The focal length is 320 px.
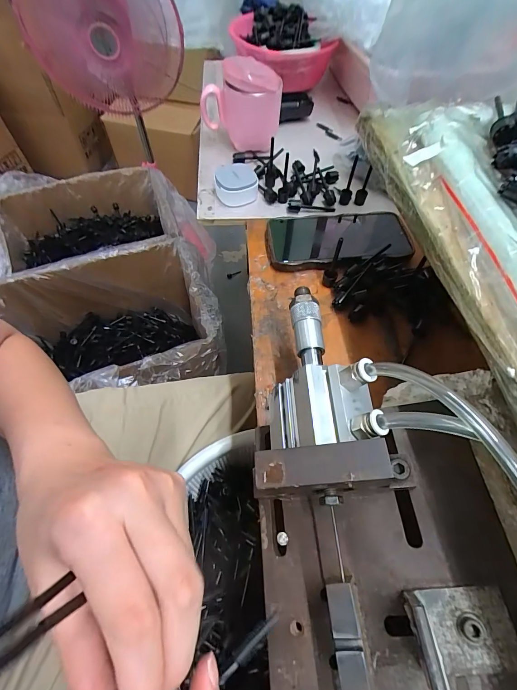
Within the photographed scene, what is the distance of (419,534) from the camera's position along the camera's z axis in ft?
0.651

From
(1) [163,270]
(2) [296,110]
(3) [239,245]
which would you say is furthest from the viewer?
(3) [239,245]

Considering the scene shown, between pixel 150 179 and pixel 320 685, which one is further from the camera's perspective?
pixel 150 179

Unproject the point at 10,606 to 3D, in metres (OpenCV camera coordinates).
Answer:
(-0.209, 0.220, 0.271)

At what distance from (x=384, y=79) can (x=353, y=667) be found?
52.2 centimetres

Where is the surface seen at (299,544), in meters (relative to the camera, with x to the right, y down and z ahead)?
(0.027, 0.132, 0.214)

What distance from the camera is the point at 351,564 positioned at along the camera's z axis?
7.91 inches

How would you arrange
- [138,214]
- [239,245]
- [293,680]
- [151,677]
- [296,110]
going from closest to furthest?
[151,677] → [293,680] → [296,110] → [138,214] → [239,245]

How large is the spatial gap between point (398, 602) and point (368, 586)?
0.055 feet

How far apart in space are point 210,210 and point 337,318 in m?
0.225

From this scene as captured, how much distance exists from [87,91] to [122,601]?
44.94 inches

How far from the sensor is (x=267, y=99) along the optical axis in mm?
433

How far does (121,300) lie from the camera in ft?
2.757

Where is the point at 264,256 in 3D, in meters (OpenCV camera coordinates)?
(0.007, -0.104, 0.378)

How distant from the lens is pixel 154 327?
2.909 ft

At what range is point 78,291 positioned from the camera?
0.771 metres

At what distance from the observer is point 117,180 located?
3.015ft

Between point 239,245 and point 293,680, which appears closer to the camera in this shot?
point 293,680

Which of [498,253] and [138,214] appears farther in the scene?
[138,214]

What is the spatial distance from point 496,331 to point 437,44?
0.391 metres

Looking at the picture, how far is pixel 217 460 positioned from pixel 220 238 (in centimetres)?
112.2

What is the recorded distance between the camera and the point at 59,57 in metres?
0.817

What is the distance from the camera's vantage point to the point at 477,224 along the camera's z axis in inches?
7.57
